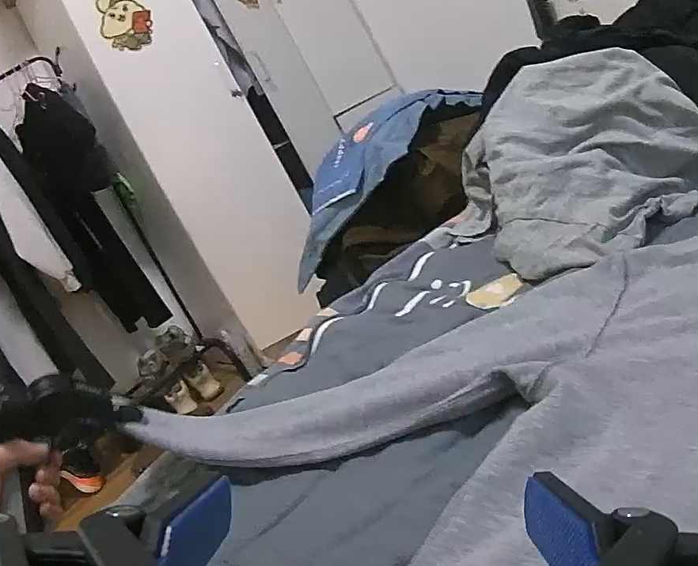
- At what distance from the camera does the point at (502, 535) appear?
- 0.29 m
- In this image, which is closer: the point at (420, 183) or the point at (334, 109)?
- the point at (420, 183)
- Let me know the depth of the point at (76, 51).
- 1.79 m
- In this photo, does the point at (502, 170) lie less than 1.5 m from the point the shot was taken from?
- yep
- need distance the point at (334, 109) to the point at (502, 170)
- 1.78 m
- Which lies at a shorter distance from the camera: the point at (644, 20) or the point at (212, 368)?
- the point at (644, 20)
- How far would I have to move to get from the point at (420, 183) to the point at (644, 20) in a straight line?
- 0.76 m
